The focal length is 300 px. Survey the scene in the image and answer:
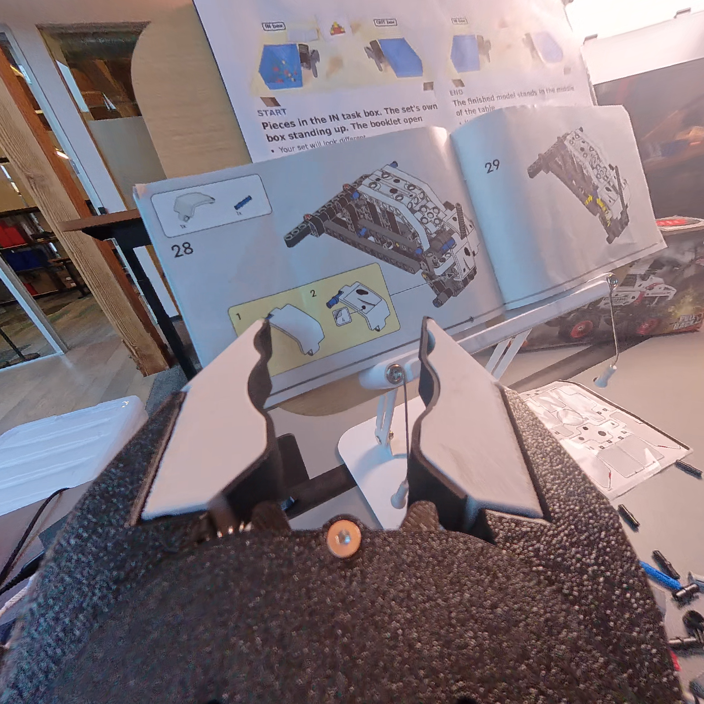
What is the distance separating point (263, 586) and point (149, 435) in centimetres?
5.1

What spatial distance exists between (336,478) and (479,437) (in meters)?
0.264

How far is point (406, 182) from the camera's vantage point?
178 millimetres

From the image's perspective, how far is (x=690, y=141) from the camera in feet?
1.351

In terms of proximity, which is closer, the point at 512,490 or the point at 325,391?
the point at 512,490

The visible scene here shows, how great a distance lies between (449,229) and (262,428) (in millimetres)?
168

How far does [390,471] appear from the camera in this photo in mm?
301

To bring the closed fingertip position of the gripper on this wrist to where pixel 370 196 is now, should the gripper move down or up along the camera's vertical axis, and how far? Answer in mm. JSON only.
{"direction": "up", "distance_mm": 76}

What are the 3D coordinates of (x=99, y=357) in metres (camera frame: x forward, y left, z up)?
(2.725, 2.333, -0.049)

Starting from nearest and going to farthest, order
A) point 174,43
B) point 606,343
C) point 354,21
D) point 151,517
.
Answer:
point 151,517, point 174,43, point 354,21, point 606,343

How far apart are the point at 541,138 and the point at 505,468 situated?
237 millimetres

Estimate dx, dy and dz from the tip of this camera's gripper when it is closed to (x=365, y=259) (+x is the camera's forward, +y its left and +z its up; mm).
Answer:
(19, -8, 39)

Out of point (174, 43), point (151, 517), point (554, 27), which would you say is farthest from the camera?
point (554, 27)

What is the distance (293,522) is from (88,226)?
4.645ft

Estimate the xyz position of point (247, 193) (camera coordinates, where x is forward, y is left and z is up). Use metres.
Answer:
(0.157, 0.056, 0.085)

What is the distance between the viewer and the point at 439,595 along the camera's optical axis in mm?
45

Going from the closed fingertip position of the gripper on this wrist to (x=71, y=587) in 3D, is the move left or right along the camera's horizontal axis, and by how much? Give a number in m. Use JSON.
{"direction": "left", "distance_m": 0.047}

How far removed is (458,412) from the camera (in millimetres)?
83

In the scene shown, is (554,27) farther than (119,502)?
Yes

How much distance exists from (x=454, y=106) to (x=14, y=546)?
56.6cm

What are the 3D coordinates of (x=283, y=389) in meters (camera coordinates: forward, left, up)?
(0.163, 0.038, -0.021)

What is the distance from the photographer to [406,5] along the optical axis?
195mm

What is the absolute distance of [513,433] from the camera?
7.8cm

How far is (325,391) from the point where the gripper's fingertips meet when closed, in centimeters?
4.6

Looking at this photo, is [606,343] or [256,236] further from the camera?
[606,343]

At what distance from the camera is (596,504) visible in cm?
6.2

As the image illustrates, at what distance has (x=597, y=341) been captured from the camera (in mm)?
430
